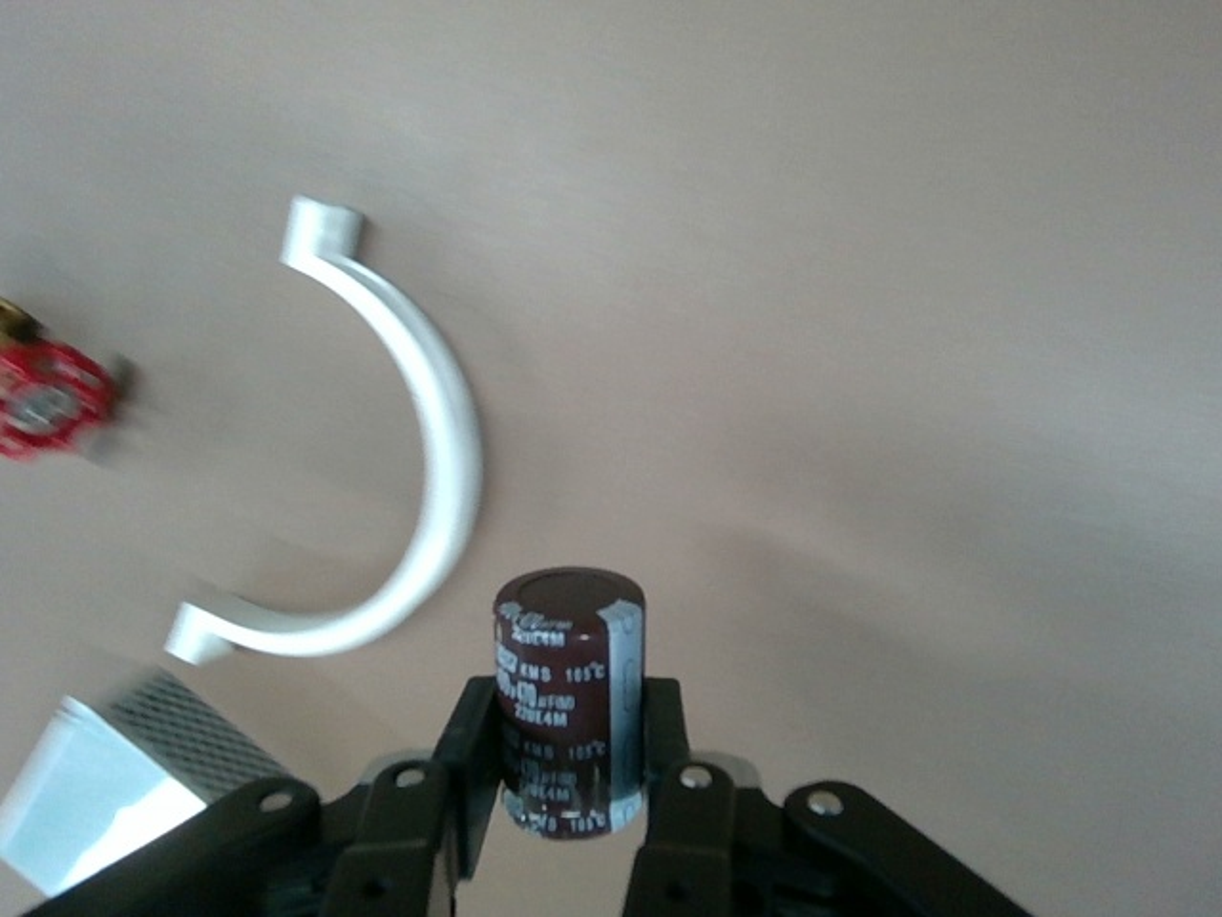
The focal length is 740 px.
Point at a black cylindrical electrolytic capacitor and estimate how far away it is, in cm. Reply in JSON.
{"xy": [569, 621], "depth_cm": 13.6}
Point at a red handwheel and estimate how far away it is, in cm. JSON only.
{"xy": [58, 392], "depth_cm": 29.0}
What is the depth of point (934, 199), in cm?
24.6
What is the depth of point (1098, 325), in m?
0.245
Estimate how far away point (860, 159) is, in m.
0.247
